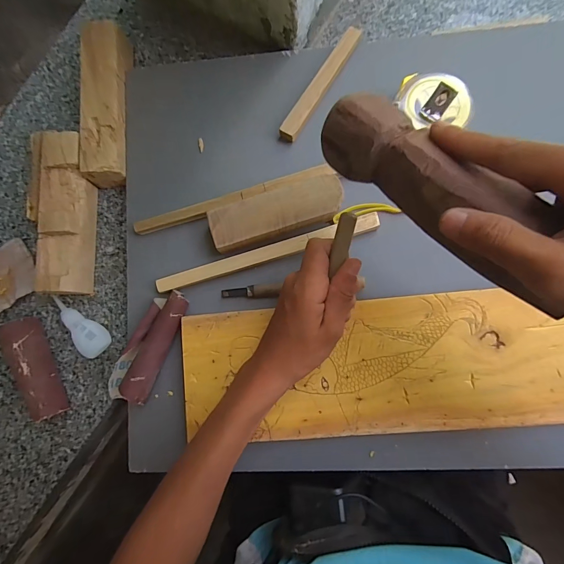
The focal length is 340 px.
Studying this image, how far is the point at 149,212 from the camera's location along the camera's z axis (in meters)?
0.334

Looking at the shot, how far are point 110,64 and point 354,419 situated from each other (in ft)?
1.338

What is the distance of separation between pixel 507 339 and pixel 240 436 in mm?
230

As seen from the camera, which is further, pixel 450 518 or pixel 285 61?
pixel 285 61

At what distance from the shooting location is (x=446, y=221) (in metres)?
0.167

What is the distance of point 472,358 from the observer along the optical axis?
0.287 metres

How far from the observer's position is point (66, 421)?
345mm

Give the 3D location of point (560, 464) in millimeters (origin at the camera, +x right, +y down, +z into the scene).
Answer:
(234, 153, 289)

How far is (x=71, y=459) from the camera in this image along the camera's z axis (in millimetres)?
342

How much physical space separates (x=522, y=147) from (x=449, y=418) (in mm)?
219

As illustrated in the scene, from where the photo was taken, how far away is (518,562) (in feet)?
1.044

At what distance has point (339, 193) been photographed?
0.301 m

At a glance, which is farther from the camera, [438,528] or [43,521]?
[43,521]

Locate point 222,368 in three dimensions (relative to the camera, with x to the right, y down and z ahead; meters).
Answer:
(-0.053, 0.077, 0.301)

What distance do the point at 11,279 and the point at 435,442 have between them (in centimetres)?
45.4

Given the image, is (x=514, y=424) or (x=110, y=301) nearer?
(x=514, y=424)

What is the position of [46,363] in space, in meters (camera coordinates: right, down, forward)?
(-0.236, 0.082, 0.339)

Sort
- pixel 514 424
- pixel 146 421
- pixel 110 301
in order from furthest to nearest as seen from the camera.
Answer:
pixel 110 301 → pixel 146 421 → pixel 514 424

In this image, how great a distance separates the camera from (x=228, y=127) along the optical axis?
1.138 feet

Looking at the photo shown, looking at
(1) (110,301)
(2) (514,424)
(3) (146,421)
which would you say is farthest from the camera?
(1) (110,301)

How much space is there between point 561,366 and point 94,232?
44.5 centimetres

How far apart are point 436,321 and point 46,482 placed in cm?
40.8

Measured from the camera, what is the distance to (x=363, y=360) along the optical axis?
293mm
